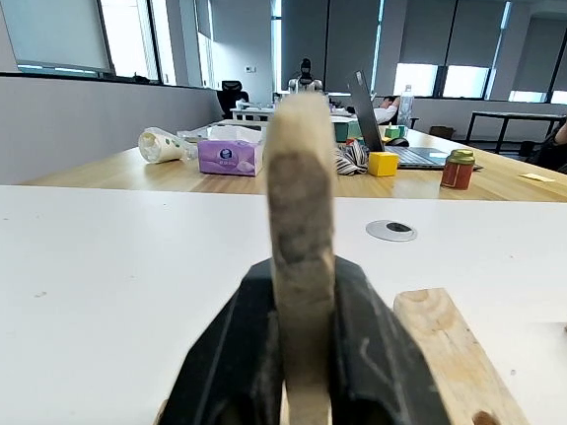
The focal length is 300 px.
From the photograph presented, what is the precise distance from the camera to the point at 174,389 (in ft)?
0.18

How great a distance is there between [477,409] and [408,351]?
0.237ft

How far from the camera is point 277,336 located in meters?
0.06

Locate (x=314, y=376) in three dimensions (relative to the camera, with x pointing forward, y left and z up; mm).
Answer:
(66, -7, -38)

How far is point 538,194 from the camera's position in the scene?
1.378 ft

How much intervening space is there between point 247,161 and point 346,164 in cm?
18.1

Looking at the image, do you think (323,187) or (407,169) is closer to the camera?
(323,187)

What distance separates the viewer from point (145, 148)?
24.07 inches

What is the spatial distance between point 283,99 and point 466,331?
13.1 centimetres

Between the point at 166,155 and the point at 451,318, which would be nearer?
the point at 451,318

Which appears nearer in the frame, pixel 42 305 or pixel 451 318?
pixel 451 318

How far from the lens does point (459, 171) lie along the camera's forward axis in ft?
1.51

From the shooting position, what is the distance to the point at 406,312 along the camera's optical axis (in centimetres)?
13.8

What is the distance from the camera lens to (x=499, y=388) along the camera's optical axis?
103mm

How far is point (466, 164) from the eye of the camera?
45.5 centimetres

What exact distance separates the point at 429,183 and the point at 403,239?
276mm

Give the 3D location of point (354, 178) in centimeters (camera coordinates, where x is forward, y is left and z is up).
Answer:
(51.8, -12.4, 5.8)
